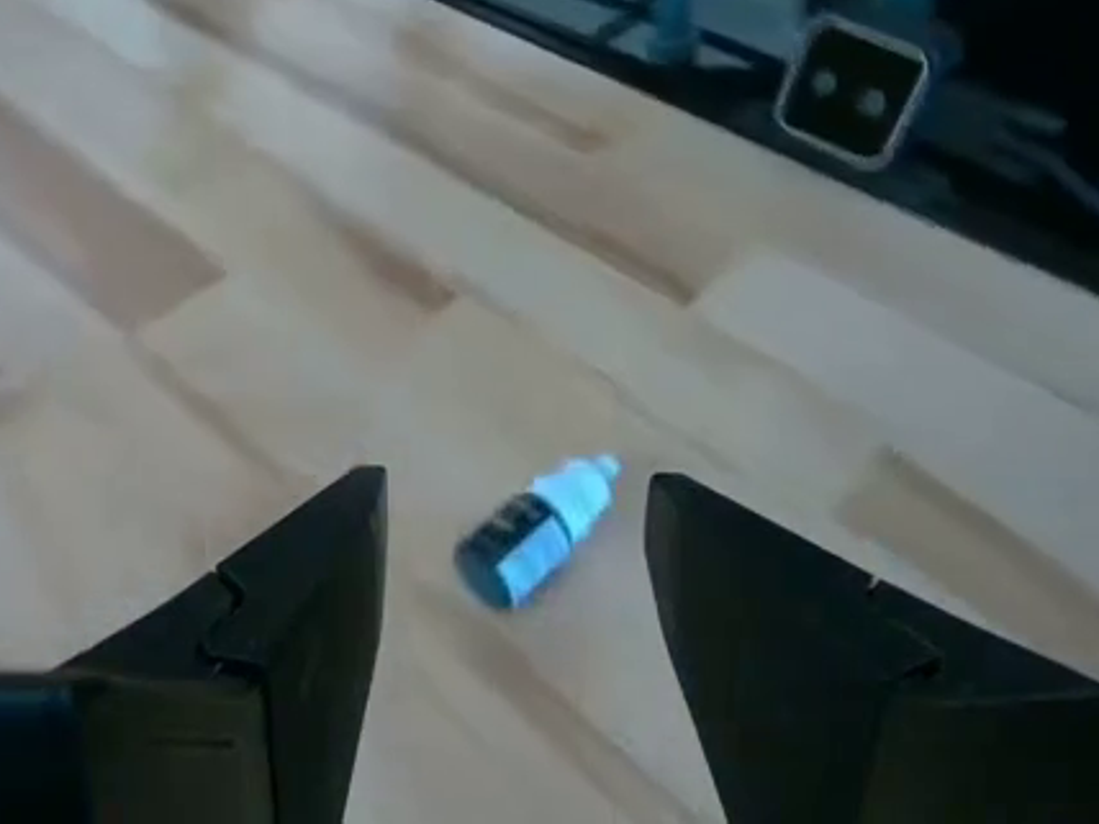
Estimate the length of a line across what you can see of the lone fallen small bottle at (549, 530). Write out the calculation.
Actual size ≈ 2.1 cm
Edge pixels: (517, 496), (571, 554)
Size in pixels = √((571 - 517)² + (554 - 496)²) = 79 px
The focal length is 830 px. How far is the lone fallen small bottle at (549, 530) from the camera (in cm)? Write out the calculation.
Distance = focal length × actual size / size in pixels = 830 × 2.1 / 79 = 22.1 cm
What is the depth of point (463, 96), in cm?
39.0
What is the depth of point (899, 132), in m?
0.326
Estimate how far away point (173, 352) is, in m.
0.281
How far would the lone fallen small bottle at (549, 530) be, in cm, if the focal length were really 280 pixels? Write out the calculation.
Distance = focal length × actual size / size in pixels = 280 × 2.1 / 79 = 7.4 cm
